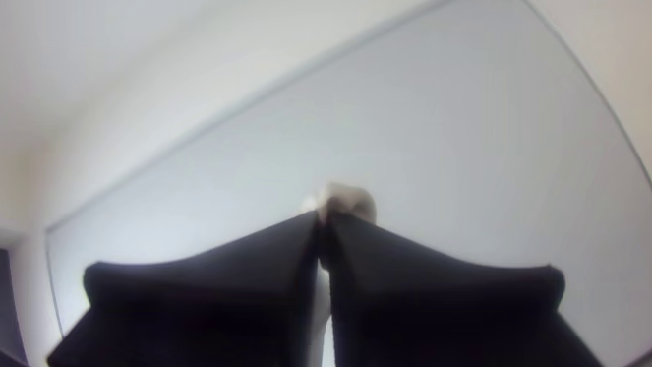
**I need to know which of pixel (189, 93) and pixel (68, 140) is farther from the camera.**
pixel (68, 140)

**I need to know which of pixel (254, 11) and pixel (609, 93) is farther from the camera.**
pixel (254, 11)

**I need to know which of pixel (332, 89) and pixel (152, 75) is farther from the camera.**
pixel (152, 75)

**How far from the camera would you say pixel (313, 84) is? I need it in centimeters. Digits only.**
75.9

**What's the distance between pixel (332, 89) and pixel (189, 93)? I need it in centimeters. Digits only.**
39.8

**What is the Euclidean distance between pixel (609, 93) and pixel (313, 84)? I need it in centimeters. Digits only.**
72.0

